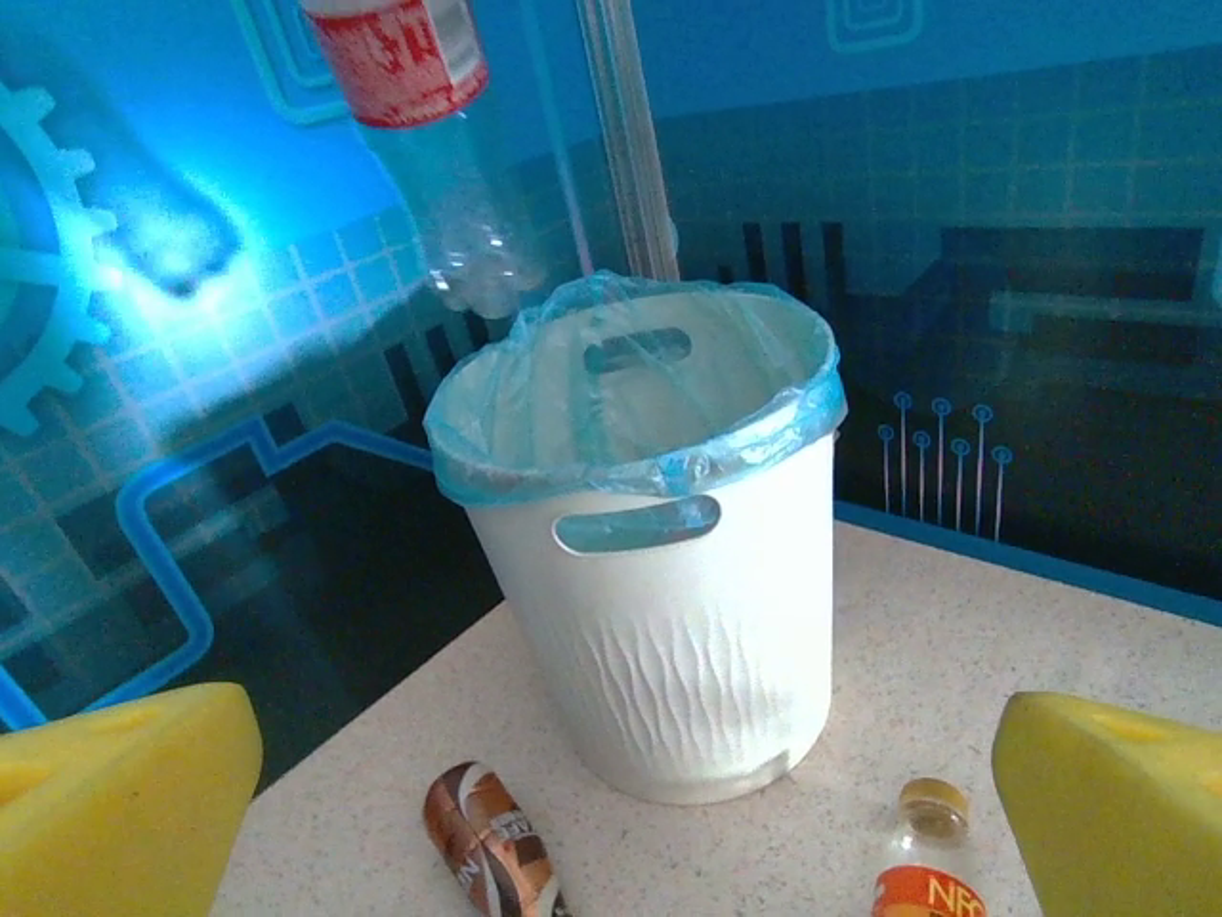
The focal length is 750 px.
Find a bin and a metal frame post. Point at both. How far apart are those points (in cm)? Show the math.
Bin: at (650, 554), depth ≈ 40.1 cm
Metal frame post: at (631, 134), depth ≈ 73.9 cm
Gap across the image ≈ 37.4 cm
Depth gap = 73.9 − 40.1 = 33.8 cm
Distance = √(gap across the image² + depth gap²) = √(37.4² + 33.8²) = 50.4 cm
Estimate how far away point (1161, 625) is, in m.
0.578
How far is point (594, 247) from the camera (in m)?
0.774
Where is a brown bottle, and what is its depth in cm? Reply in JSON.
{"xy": [485, 860], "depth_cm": 47.1}
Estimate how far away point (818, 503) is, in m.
0.446
